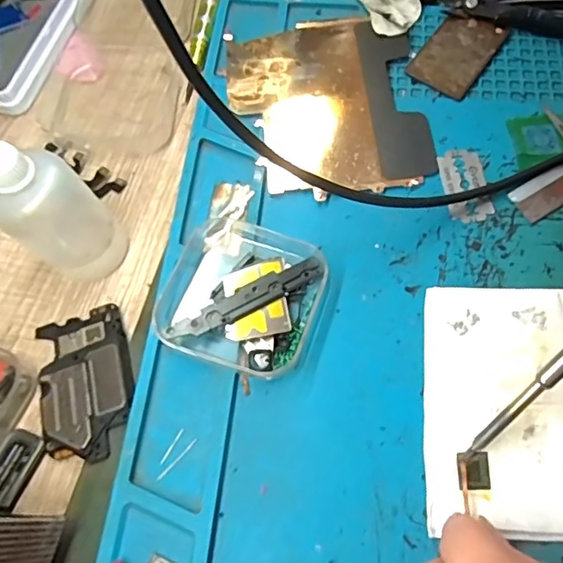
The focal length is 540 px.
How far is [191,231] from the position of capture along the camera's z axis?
27.2 cm

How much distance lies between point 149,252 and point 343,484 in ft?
0.468

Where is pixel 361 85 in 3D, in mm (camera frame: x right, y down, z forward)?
(44, -108, 287)

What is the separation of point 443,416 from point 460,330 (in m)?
0.038

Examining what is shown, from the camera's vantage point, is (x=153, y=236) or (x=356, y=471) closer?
(x=356, y=471)

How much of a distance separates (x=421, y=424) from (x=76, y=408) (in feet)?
0.472

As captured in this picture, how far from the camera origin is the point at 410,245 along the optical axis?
25.5 cm

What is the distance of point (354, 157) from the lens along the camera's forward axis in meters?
0.273

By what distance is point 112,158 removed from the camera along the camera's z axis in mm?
303

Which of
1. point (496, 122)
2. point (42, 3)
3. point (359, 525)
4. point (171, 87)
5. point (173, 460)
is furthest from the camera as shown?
point (42, 3)

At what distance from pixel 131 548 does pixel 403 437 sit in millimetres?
110

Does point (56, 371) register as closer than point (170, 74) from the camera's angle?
Yes

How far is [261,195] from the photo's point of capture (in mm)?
271

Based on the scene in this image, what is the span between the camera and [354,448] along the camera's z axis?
0.224 m

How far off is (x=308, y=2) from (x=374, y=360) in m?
0.217

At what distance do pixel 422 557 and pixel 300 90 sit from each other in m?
0.229

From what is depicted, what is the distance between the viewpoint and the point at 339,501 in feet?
0.719

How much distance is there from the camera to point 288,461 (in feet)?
0.745

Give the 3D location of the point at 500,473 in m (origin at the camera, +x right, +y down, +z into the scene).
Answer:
(0.089, 0.077, 0.210)

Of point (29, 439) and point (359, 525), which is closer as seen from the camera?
point (359, 525)

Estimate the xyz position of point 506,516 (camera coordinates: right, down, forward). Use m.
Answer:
(0.088, 0.091, 0.204)

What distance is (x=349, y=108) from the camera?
283 mm

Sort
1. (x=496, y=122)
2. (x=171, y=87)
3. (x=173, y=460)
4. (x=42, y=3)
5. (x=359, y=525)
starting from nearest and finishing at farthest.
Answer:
1. (x=359, y=525)
2. (x=173, y=460)
3. (x=496, y=122)
4. (x=171, y=87)
5. (x=42, y=3)
